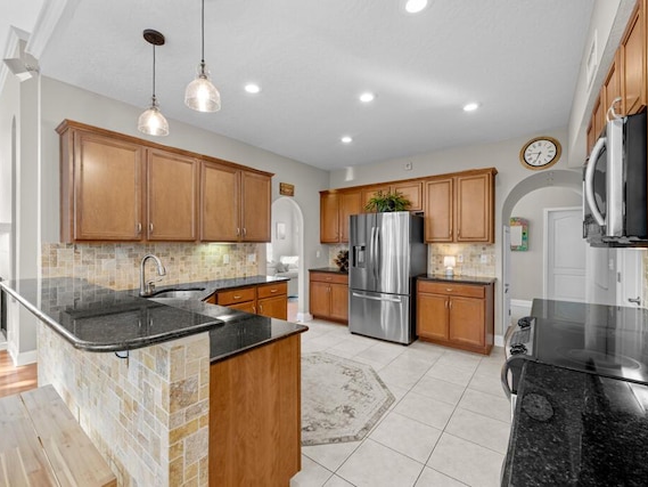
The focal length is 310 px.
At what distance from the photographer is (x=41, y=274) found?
8.56 feet

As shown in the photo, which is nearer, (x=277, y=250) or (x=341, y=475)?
(x=341, y=475)

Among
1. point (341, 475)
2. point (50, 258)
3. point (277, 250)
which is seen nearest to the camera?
point (341, 475)

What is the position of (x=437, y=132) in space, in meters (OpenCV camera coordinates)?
(1.43, -1.40, 3.91)

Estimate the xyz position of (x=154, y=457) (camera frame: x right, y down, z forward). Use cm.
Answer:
(-57, 72, 102)

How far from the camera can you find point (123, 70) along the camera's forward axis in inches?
99.1

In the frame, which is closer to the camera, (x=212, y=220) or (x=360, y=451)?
(x=360, y=451)

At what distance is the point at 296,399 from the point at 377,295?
2840mm

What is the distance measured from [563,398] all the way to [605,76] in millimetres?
1873

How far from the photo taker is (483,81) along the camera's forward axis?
2.71 metres

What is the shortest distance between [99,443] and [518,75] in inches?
146

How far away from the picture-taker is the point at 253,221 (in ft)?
13.2

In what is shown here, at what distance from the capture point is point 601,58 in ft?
5.45

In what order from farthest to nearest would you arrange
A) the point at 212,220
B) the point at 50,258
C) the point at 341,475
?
the point at 212,220 → the point at 50,258 → the point at 341,475

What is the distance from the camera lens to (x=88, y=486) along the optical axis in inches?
41.5

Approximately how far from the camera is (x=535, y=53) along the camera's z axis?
7.49 ft

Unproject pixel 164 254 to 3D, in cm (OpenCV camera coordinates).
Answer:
(-179, 13, 339)

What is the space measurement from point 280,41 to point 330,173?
3.78 metres

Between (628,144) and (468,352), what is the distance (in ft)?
11.4

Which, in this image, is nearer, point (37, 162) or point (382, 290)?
point (37, 162)

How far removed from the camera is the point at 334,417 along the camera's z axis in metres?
2.42

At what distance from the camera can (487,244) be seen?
4242 mm

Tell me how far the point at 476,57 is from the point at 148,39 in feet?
7.86
